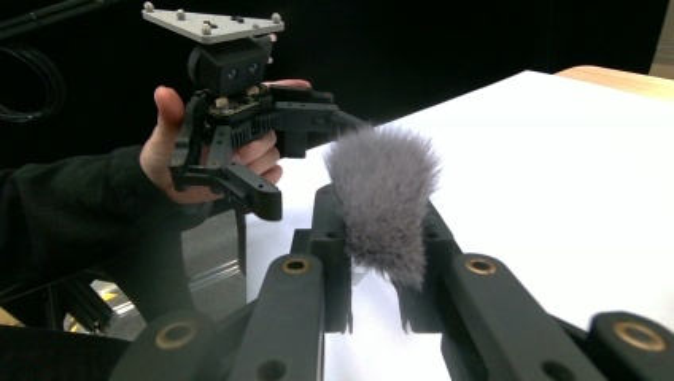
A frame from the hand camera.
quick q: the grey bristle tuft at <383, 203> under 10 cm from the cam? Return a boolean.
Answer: true
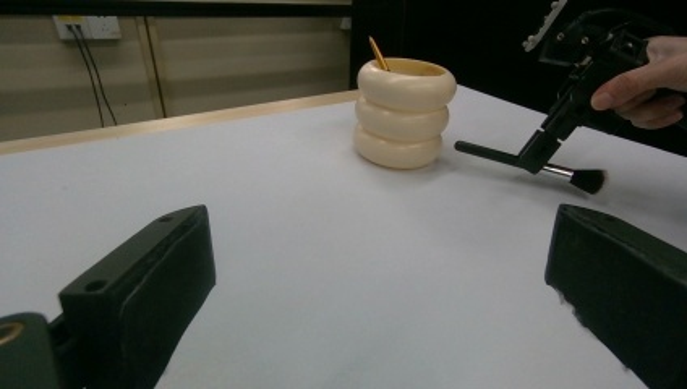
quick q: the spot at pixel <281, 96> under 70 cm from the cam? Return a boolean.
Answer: false
